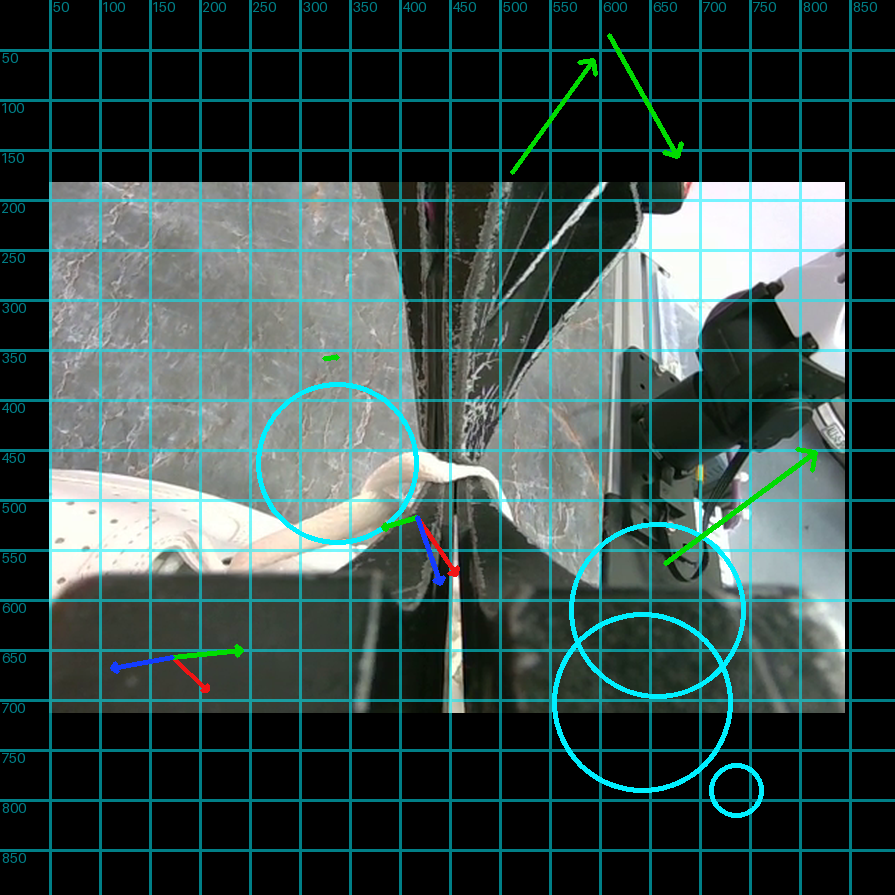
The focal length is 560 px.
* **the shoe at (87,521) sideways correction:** Left by 10.6 cm
